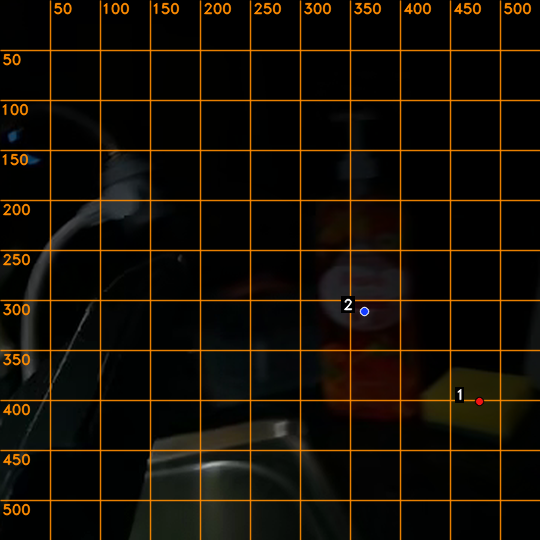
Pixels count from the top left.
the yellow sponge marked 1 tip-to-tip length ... 8.9 cm
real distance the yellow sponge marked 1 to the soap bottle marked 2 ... 11.7 cm
